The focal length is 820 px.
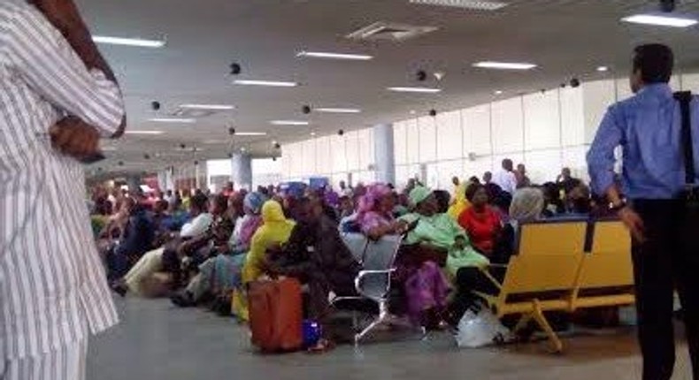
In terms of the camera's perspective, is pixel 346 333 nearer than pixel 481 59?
Yes

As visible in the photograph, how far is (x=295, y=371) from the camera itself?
540 centimetres

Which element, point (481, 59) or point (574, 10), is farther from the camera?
point (481, 59)

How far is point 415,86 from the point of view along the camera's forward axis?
17.2 m

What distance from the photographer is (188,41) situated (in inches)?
460

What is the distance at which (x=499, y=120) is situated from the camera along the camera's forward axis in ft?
68.7

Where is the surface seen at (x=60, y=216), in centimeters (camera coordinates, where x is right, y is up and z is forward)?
(-53, -5, 150)

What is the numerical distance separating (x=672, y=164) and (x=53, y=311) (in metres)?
2.47

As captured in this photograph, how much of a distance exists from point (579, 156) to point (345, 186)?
24.1 feet

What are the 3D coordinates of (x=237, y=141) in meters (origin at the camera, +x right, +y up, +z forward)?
(-4.28, 1.85, 31.47)

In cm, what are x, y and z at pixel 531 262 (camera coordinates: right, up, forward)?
(126, -50, 568)

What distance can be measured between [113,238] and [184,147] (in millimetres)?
20472

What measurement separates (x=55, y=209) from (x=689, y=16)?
11.0 m

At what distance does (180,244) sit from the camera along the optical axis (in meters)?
10.3

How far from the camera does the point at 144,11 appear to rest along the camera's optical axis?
9.77 m

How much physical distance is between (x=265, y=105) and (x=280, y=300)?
1401 centimetres

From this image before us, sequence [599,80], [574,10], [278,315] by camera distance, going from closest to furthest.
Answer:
1. [278,315]
2. [574,10]
3. [599,80]

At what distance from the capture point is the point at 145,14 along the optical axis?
9906 mm

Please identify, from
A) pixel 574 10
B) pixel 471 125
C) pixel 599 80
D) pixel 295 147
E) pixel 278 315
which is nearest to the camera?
pixel 278 315

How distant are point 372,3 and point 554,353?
529 centimetres

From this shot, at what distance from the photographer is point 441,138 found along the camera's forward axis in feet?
77.4

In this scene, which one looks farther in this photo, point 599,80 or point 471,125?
point 471,125

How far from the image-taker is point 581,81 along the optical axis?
1752cm
